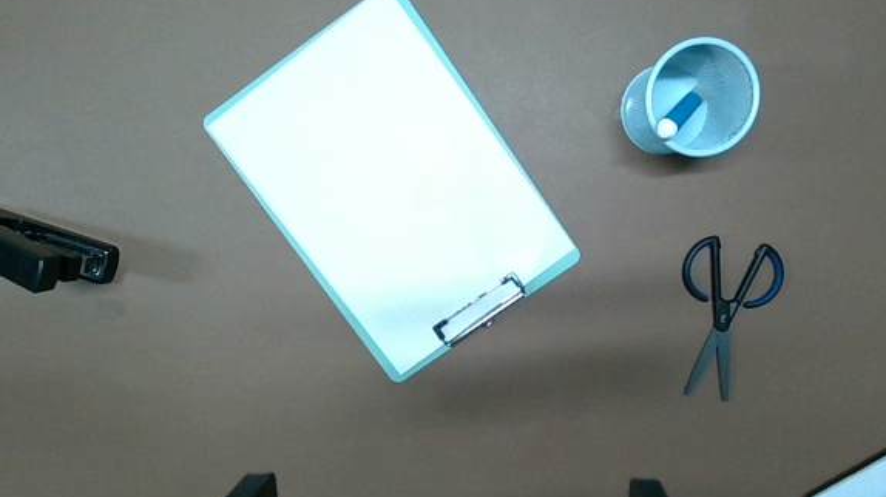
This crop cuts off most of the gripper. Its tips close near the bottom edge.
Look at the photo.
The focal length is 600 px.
Prompt: How far to the side of the end effector does the blue marker near 684,110 lie in centimetres? Just the number. Positive means right.
Response: +16.5

Prompt: How big a vertical shift, in the tool frame, aims the gripper at the clipboard near 361,141 in centimetres? Just the number. Count up as positive.
Response: +13.9

Prompt: How far must the arm move sideways so the gripper is aligned with the clipboard near 361,141 in centimetres? Just the number. Count right as positive.
Response: -11.1

Prompt: How much reach is still needed along the approach axis to get level with the clipboard near 361,141 in centimetres? Just the number.
Response: 41.1

Prompt: From the wrist camera's point of view, how high or low is the blue marker near 684,110 relative to the gripper's aim in centimetres? Just the number. Use signs: + is up.
Response: +15.5

